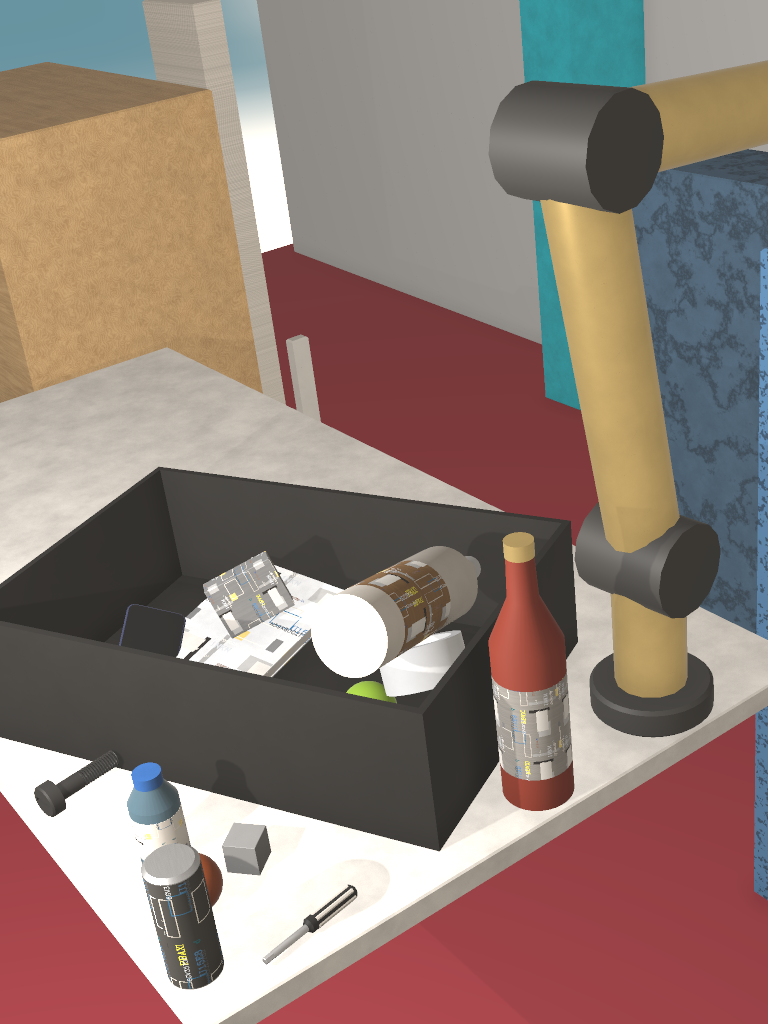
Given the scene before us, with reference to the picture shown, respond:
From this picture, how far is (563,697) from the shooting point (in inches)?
53.97

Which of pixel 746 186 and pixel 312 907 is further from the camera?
pixel 746 186

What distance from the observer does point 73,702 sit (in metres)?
1.548

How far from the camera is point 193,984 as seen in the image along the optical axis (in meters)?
1.247

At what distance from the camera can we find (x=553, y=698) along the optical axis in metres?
1.359

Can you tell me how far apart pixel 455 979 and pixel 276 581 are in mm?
1066

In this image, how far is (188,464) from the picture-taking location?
2.290m

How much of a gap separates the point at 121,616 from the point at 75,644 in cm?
33.7

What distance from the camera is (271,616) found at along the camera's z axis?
5.539ft

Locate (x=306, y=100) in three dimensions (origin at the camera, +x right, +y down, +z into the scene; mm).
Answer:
(-335, -1779, 5916)

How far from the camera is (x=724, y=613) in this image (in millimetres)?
3233

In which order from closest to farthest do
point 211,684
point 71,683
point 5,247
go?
point 211,684 → point 71,683 → point 5,247

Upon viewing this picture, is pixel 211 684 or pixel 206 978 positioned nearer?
pixel 206 978

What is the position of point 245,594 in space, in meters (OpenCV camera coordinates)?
(-0.169, 0.101, 1.671)

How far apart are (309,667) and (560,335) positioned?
2914 mm

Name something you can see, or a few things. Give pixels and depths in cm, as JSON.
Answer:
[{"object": "cube", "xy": [246, 848], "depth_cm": 136.6}, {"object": "bottle", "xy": [530, 688], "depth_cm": 134.6}]

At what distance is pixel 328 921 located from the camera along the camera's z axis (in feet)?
4.303

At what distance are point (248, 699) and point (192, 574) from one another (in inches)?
21.87
